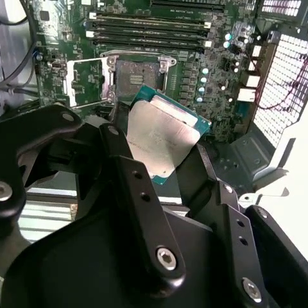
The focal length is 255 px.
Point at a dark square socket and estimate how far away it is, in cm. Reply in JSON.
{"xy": [137, 72], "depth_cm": 35.1}
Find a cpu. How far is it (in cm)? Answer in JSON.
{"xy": [161, 136], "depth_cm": 14.9}
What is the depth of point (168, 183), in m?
0.307
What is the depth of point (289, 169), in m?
0.268
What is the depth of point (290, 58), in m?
0.266
